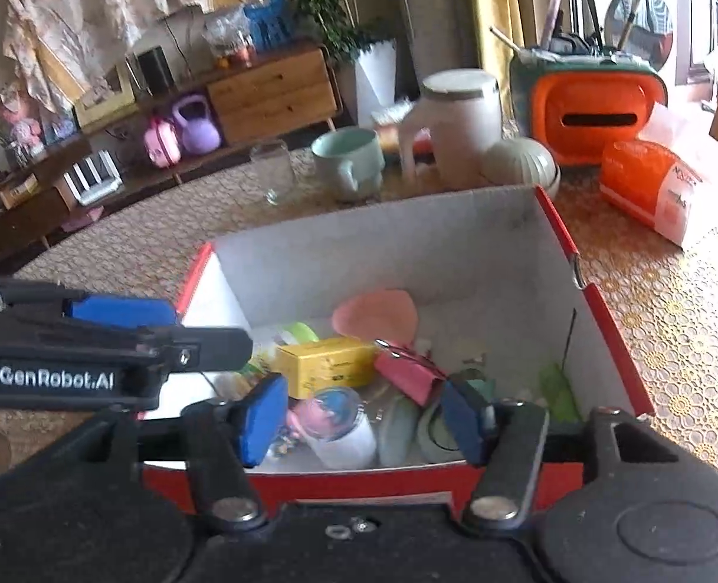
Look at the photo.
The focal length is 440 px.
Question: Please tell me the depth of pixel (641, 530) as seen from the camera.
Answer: About 46 mm.

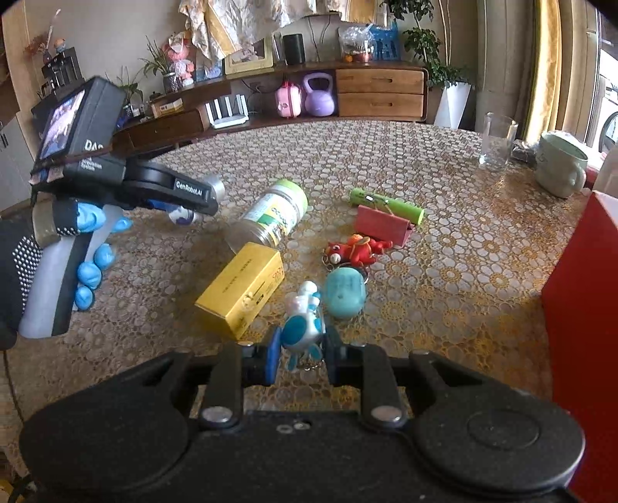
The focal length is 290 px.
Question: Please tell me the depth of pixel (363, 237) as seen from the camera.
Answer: About 245 mm.

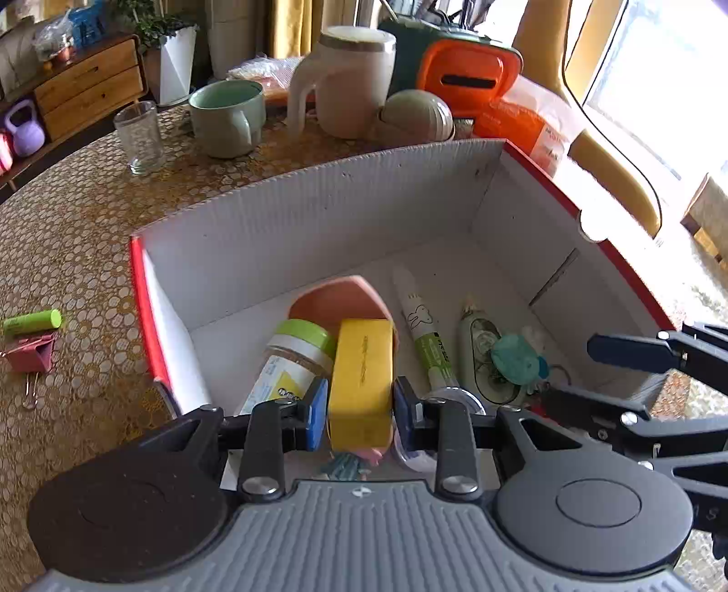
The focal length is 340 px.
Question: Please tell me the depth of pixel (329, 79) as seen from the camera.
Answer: About 316 mm.

